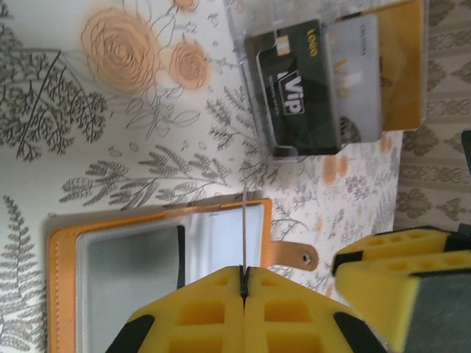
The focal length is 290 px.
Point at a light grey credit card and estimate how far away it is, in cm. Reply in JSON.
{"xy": [354, 37], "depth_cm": 18.6}
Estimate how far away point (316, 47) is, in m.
0.18
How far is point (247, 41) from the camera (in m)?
0.21
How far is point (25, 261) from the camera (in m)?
0.12
